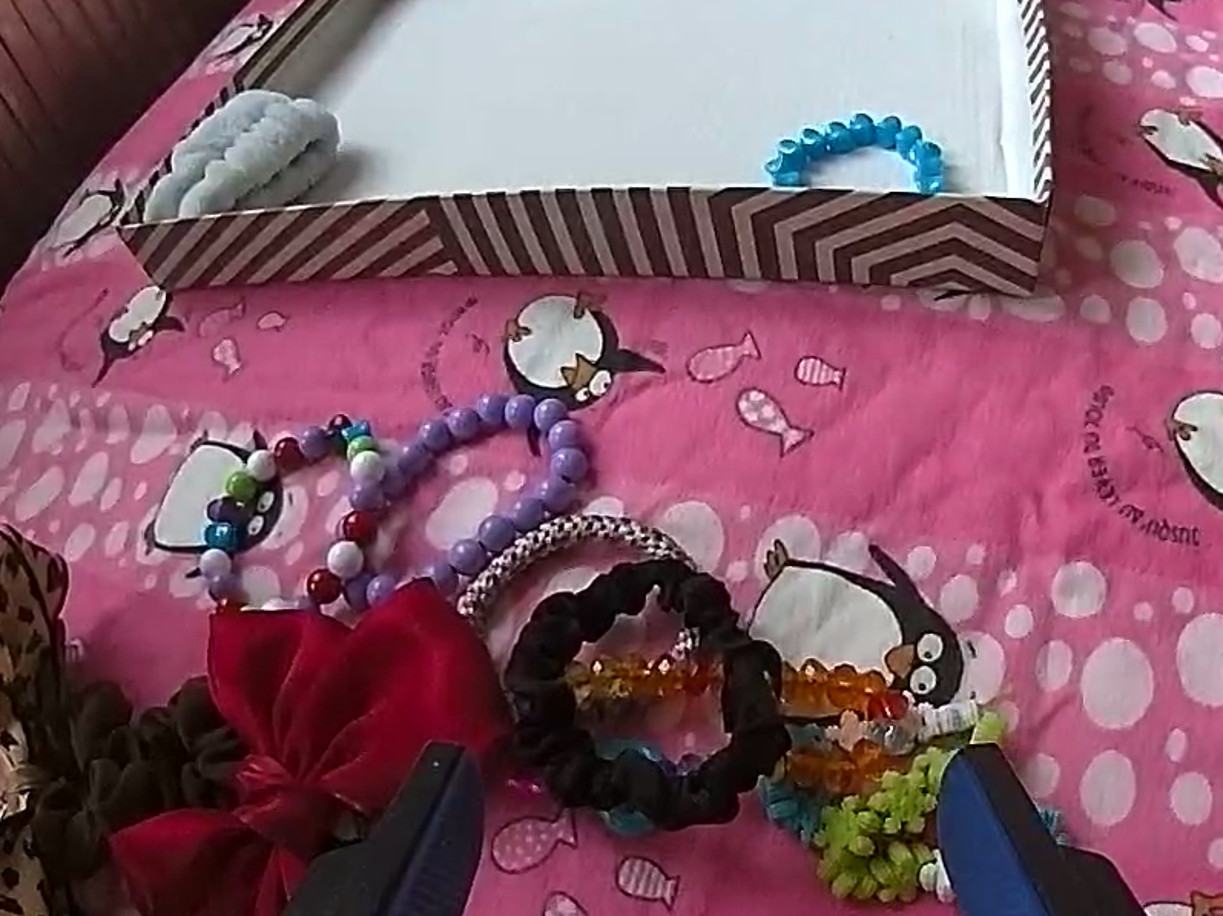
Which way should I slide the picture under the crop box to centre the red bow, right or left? Right.
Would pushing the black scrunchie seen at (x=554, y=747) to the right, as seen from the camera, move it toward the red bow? No.
